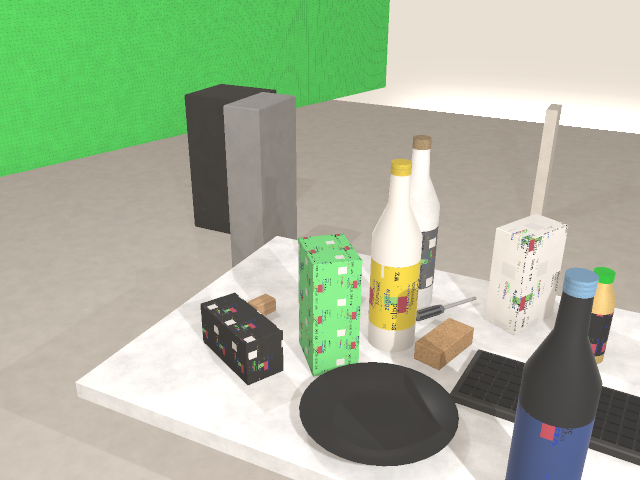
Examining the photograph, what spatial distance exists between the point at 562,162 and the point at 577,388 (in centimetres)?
379.8

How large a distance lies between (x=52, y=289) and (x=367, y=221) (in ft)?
4.870

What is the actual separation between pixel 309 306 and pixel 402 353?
7.32 inches

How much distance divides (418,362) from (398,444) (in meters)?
0.192

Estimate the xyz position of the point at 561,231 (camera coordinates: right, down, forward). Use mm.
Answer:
(391, -14, 1044)

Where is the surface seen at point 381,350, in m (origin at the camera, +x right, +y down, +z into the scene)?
(0.097, 0.175, 1.022)

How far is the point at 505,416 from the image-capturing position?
0.869 m

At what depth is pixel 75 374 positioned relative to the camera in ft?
6.734

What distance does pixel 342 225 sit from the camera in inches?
124.78

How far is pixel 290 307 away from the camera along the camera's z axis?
114.3 centimetres

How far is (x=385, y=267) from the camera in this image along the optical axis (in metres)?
0.962

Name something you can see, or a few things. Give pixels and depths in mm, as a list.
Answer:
- box (329, 301): 912 mm

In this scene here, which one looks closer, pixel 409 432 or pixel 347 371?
pixel 409 432

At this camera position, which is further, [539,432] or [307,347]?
[307,347]

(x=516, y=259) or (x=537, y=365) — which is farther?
(x=516, y=259)

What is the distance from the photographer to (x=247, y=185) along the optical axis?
93.25 inches

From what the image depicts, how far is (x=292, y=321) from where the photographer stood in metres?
1.100

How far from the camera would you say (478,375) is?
3.070 ft
